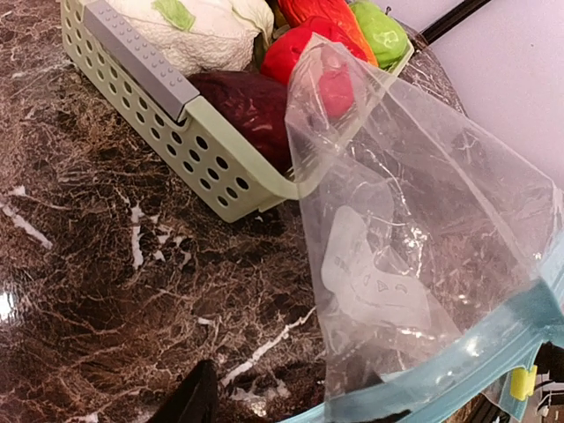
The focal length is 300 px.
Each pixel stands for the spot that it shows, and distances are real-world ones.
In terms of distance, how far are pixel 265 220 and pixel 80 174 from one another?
5.16 inches

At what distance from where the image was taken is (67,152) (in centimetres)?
15.9

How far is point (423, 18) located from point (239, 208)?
754 millimetres

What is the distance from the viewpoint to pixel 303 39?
171 millimetres

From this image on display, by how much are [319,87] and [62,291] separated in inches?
6.83

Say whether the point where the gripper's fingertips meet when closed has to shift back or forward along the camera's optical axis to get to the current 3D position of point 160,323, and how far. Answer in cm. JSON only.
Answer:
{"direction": "forward", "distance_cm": 6.8}

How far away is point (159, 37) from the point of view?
0.431ft

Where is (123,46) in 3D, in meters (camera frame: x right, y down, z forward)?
(-0.067, -0.074, 0.109)

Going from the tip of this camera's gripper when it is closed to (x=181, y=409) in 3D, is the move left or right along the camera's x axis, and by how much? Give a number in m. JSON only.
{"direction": "left", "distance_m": 0.025}

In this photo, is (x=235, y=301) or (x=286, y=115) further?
(x=235, y=301)

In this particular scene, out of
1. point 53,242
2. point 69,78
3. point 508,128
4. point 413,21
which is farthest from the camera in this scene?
point 413,21

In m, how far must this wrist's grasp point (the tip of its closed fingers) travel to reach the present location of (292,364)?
0.113

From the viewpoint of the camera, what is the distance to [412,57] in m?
0.491

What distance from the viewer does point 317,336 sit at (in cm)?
21.0

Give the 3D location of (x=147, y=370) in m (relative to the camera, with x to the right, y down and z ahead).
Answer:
(-0.073, 0.091, 0.148)

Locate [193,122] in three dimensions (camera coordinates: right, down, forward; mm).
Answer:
(-38, -42, 135)

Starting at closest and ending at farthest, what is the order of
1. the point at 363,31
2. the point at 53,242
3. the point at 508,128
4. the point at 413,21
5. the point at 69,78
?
the point at 53,242
the point at 69,78
the point at 363,31
the point at 508,128
the point at 413,21

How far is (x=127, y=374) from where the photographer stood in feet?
0.462

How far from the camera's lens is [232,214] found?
185mm

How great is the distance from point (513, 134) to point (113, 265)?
2.517ft

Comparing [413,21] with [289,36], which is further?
[413,21]

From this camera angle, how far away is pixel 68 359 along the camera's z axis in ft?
0.415

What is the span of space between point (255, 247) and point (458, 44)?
2.540 feet

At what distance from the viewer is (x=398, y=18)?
57.8 centimetres

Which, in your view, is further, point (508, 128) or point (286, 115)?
point (508, 128)

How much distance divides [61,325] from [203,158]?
0.409ft

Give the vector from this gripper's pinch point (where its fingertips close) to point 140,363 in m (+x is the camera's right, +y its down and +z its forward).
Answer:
(-0.079, 0.032, 0.055)
